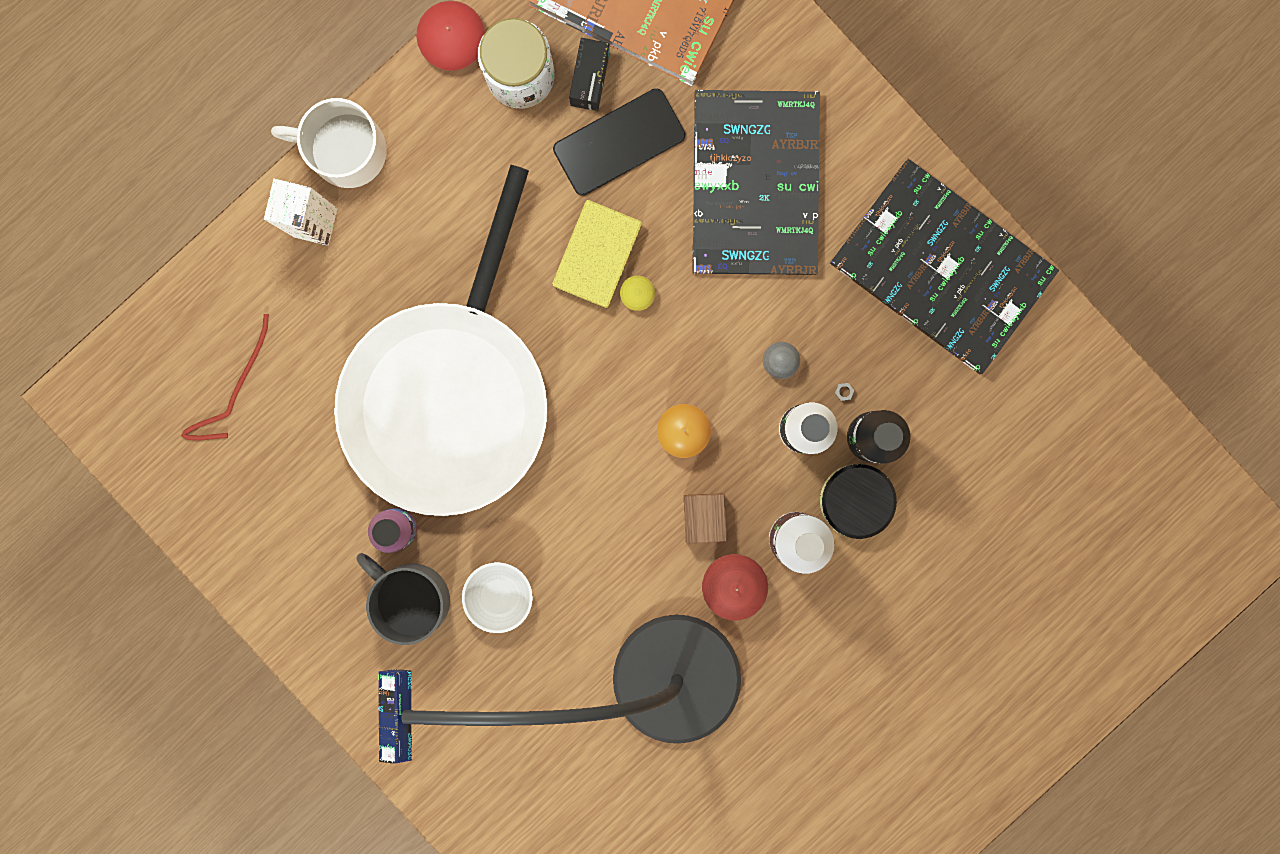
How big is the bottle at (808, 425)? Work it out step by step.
Real size ≈ 5.4 cm
Opposite edges: (808, 403), (808, 453)
Size in the image = 453 − 403 = 50 px
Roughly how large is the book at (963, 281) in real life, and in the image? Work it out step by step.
Real size ≈ 21.3 cm
Opposite edges: (869, 211), (1019, 322)
Size in the image = √((1019 − 869)² + (322 − 211)²) = 187 px
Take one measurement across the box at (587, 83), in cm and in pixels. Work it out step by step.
Real size ≈ 7.6 cm
Opposite edges: (582, 107), (596, 40)
Size in the image = √((596 − 582)² + (107 − 40)²) = 68 px
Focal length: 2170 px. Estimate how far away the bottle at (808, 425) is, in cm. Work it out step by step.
Distance from the camera = focal length × real size / size in the image = 2170 × 5.4 / 50 = 234.4 cm
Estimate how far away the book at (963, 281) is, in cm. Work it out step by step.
Distance from the camera = focal length × real size / size in the image = 2170 × 21.3 / 187 = 247.2 cm
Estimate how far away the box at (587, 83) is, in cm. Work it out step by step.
Distance from the camera = focal length × real size / size in the image = 2170 × 7.6 / 68 = 242.5 cm
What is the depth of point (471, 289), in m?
2.45
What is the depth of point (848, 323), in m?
2.49
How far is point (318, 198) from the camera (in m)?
2.35
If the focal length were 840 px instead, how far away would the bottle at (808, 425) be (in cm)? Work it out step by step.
Distance from the camera = focal length × real size / size in the image = 840 × 5.4 / 50 = 90.7 cm
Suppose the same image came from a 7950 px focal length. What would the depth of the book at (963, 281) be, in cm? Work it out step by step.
Distance from the camera = focal length × real size / size in the image = 7950 × 21.3 / 187 = 905.5 cm
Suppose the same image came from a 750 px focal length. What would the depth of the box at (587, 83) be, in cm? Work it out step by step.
Distance from the camera = focal length × real size / size in the image = 750 × 7.6 / 68 = 83.8 cm
